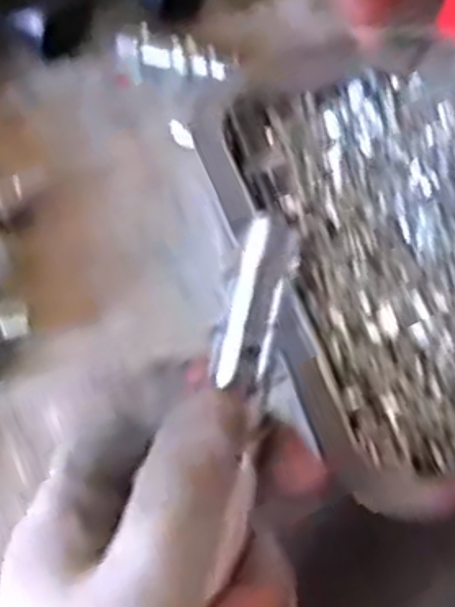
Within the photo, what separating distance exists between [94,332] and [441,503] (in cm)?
14.0

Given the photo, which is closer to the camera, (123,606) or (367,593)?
(123,606)

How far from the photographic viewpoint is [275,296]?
0.271 metres

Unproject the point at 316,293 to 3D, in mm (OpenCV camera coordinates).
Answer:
(32, -4, 359)

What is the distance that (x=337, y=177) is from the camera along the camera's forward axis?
381 mm

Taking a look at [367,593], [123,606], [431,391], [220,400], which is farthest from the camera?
[367,593]

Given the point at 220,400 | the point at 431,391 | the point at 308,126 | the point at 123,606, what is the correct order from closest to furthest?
the point at 123,606 < the point at 220,400 < the point at 431,391 < the point at 308,126

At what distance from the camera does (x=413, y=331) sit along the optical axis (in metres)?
0.359

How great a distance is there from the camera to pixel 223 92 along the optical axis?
15.11 inches

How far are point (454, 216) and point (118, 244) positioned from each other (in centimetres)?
13.2

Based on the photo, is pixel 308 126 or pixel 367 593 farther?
pixel 367 593

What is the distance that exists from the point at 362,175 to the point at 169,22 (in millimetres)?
123

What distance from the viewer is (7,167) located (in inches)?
16.07

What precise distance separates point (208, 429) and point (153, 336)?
5.13 inches

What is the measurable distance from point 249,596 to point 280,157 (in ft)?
0.567

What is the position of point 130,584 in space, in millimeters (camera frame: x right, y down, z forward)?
(-22, 64, 240)

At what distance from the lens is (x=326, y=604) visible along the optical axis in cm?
86.3

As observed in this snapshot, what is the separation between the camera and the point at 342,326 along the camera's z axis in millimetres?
355

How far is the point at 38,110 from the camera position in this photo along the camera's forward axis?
42.4cm

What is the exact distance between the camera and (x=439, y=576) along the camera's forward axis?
89.3 cm

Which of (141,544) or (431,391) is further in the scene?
(431,391)

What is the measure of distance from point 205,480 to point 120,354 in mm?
135

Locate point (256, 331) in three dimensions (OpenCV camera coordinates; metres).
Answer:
(0.008, 0.007, 0.272)
